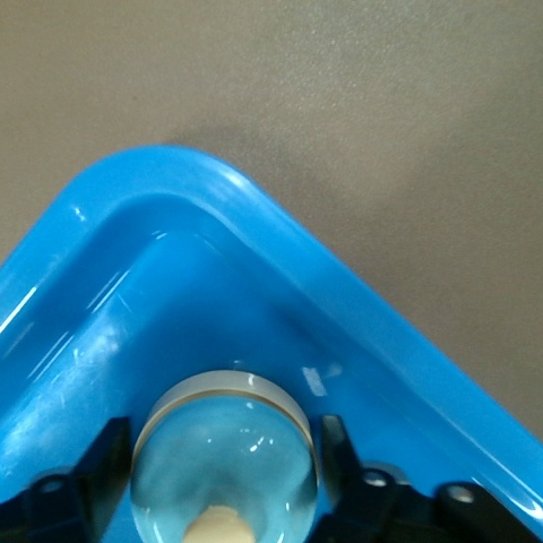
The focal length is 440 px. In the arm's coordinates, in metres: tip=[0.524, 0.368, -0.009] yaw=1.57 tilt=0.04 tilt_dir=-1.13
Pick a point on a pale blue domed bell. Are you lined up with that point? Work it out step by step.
Pale blue domed bell: at (225, 457)
Where the gripper would land: (224, 432)
Gap right in the picture ~ 0.004 m
Gap up in the picture ~ 0.014 m (as if seen from straight overhead; perspective puts the point's pixel below the landing spot)
Picture right, in the arm's axes = (cos(yaw), sin(yaw)) = (cos(1.57), sin(1.57)) = (0.001, 1.000)
Picture up, in the arm's axes = (-sin(yaw), cos(yaw)) = (-1.000, 0.001)
Move = gap right * picture right + gap up * picture up = 0.004 * (0.001, 1.000) + 0.014 * (-1.000, 0.001) = (-0.014, 0.004) m
Goal = tip + move = (0.524, 0.368) + (-0.014, 0.004) = (0.510, 0.372) m
Distance to move = sqrt((-0.014)**2 + 0.004**2) = 0.015 m
Lined up (within 0.02 m)? 0.015 < 0.02, so yes
